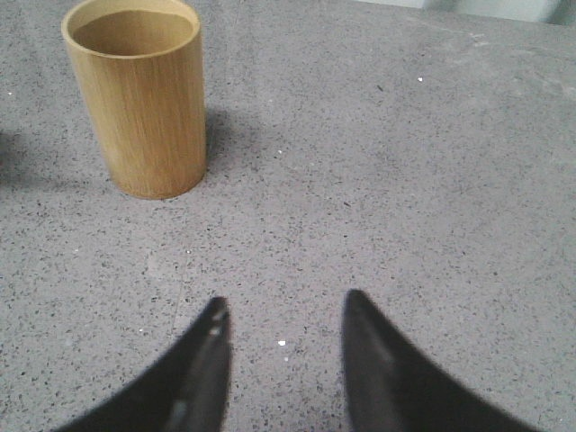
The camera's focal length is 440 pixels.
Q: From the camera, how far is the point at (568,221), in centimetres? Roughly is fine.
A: 38
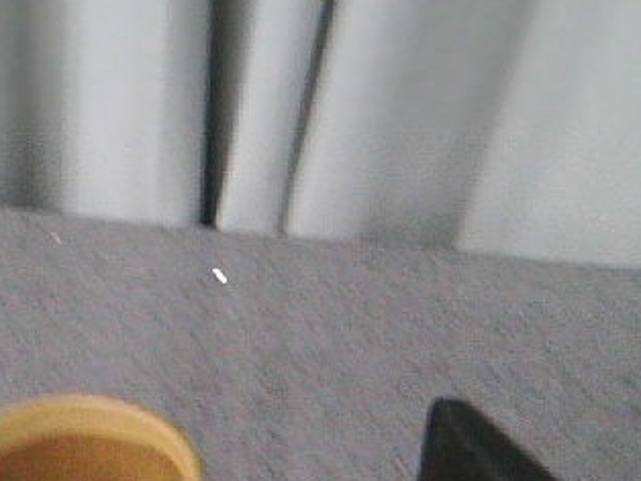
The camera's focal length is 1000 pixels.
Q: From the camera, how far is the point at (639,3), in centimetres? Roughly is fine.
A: 57
